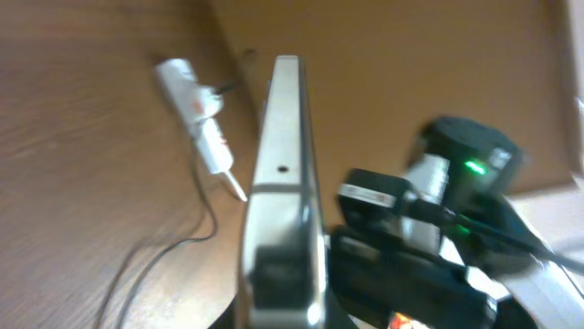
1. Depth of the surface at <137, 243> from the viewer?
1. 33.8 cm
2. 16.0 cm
1. 33.8 cm
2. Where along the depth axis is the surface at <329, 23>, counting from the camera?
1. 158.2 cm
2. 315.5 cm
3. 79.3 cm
3. 79.3 cm
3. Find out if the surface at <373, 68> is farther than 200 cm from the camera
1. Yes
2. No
2. No
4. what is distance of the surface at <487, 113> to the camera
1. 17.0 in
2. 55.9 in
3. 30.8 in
3. 30.8 in
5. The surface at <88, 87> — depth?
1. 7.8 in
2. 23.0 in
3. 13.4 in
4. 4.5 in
3. 13.4 in
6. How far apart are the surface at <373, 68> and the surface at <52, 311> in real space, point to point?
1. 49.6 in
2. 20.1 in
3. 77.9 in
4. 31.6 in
4. 31.6 in
